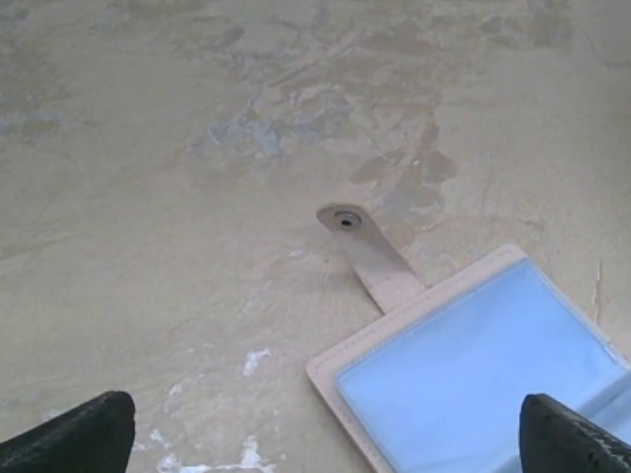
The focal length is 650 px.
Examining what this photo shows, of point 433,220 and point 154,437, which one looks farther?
point 433,220

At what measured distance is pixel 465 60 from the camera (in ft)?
1.118

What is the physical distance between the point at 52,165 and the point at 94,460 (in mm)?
219

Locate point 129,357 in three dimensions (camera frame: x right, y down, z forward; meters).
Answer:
(-0.072, 0.047, 0.254)

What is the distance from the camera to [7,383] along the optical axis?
25.1 centimetres

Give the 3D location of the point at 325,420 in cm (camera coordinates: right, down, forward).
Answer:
(0.4, 6.8, 23.5)

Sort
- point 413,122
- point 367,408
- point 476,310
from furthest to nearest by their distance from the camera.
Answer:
point 413,122
point 476,310
point 367,408

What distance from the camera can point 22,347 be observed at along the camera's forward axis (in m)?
0.259

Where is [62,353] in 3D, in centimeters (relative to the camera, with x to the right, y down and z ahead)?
(-9.9, 4.6, 25.7)

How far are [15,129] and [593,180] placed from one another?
0.906 feet

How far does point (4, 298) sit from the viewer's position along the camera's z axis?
273 mm

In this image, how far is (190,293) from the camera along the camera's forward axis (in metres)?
0.269

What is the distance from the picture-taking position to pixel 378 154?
30.7 centimetres

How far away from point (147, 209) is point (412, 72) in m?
0.149

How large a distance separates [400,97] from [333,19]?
0.070 meters

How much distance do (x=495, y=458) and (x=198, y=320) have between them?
0.413 feet

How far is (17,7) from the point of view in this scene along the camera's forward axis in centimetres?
38.6

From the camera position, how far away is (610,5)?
1.188 feet

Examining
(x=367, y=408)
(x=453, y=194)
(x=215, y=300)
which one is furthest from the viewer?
(x=453, y=194)

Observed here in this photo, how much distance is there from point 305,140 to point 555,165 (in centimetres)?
11.7

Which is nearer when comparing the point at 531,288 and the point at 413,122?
the point at 531,288

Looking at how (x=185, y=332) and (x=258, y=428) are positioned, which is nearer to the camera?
(x=258, y=428)

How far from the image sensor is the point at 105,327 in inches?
10.33
